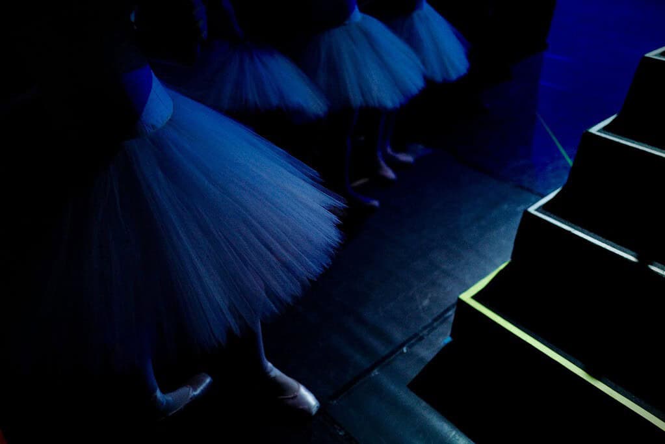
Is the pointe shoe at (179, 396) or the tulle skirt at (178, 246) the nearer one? the tulle skirt
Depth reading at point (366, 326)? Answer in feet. 7.2 ft
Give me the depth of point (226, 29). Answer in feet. 7.3 ft
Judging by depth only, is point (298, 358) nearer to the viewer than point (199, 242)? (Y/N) N
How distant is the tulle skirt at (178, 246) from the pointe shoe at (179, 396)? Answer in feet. 2.4 ft
